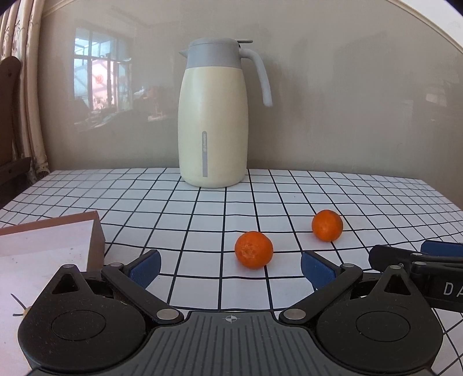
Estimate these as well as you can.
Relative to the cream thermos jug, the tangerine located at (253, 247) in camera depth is closer.
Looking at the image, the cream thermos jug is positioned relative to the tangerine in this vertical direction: up.
